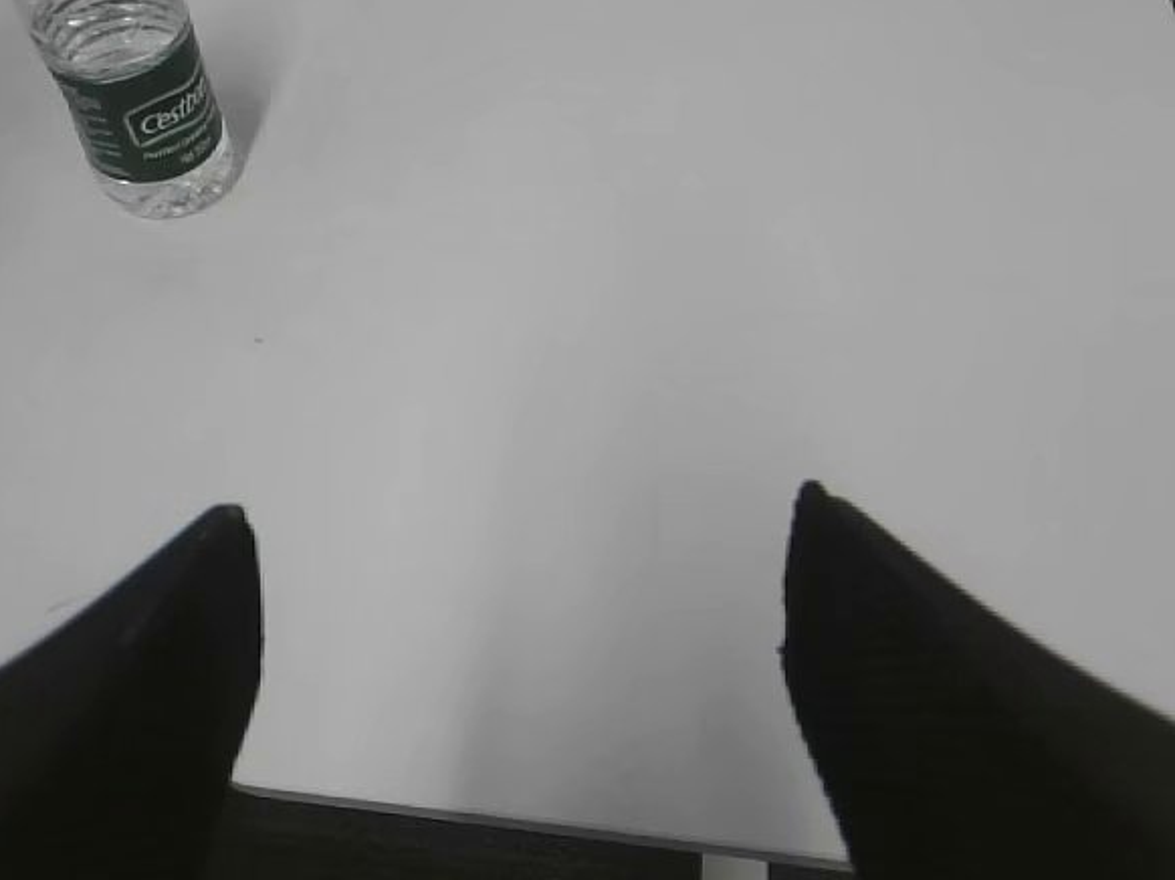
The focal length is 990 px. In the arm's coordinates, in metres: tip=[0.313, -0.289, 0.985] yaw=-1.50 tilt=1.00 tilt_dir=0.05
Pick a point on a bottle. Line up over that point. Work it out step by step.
Bottle: pixel (126, 83)
Spot straight below the gripper: (498, 824)
Gap right in the picture: about -0.137 m
Gap up in the picture: about 0.242 m
Picture right, in the arm's axes = (cos(yaw), sin(yaw)) = (cos(-1.50), sin(-1.50)) = (0.071, -0.997)
Picture up, in the arm's axes = (-sin(yaw), cos(yaw)) = (0.997, 0.071)
Move = gap right * picture right + gap up * picture up = -0.137 * (0.071, -0.997) + 0.242 * (0.997, 0.071) = (0.232, 0.154) m
Goal = tip + move = (0.313, -0.289) + (0.232, 0.154) = (0.545, -0.135) m
Distance to move = sqrt(0.232^2 + 0.154^2) = 0.278 m
Already lined up (within 0.02 m)? 0.278 >= 0.02, so no
